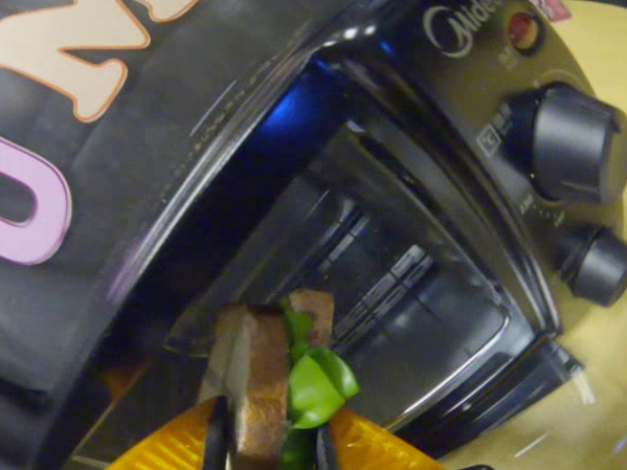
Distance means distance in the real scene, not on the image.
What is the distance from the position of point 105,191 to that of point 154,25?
0.33m

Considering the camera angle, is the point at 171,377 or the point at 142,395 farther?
the point at 171,377

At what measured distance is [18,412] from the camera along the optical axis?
45.7 cm

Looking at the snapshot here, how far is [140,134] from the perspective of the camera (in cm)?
46.7

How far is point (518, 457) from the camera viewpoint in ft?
0.41

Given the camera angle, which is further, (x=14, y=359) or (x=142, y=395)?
(x=14, y=359)

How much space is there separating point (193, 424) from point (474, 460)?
0.535ft

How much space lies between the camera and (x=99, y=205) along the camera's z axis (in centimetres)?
49.4

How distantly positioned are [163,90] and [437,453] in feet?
1.90

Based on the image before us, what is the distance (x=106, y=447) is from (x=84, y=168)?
48.0 cm

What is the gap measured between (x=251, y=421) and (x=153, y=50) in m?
0.55

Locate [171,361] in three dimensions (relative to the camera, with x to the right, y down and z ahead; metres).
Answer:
(-0.133, 0.136, 0.283)

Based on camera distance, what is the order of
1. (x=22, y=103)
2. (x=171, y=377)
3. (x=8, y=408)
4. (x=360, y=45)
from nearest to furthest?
(x=360, y=45) → (x=171, y=377) → (x=22, y=103) → (x=8, y=408)

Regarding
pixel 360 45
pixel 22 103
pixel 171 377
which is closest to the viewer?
pixel 360 45

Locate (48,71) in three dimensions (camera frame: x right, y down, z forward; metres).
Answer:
(-0.397, -0.316, 0.357)

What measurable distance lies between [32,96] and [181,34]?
26.5 cm

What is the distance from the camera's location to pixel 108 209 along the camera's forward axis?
1.646ft

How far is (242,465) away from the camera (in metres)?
0.09

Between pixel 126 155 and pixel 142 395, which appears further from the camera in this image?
pixel 126 155

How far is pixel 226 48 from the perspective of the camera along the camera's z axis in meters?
0.45

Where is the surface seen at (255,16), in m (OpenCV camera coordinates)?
(-0.075, -0.404, 0.434)

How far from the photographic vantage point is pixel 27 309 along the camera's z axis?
509mm

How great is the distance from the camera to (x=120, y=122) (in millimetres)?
447
